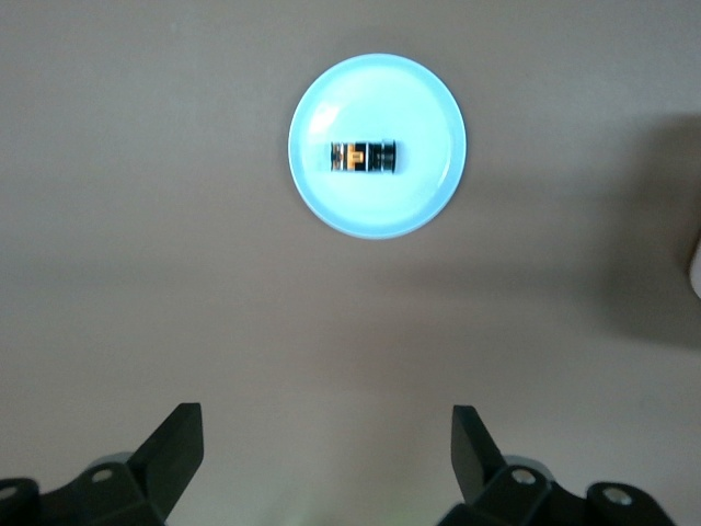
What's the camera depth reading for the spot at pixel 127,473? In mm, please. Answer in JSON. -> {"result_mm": 105}
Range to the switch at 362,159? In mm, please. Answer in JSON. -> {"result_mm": 431}
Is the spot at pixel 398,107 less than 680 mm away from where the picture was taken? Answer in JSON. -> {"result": true}
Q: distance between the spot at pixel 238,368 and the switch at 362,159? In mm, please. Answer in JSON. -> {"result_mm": 309}
